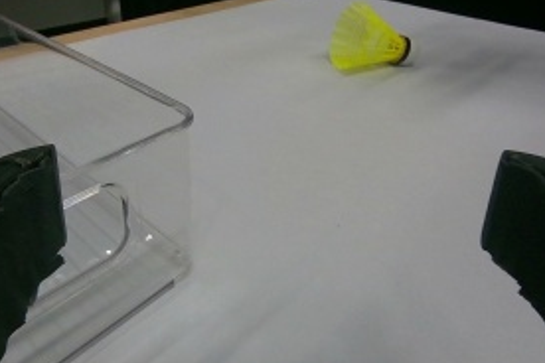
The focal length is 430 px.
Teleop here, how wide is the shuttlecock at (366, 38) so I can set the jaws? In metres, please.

0.073 metres

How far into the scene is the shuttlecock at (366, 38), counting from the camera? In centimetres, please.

39.1 centimetres

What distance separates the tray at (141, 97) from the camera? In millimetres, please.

172 millimetres

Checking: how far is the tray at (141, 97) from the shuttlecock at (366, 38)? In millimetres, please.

282 millimetres

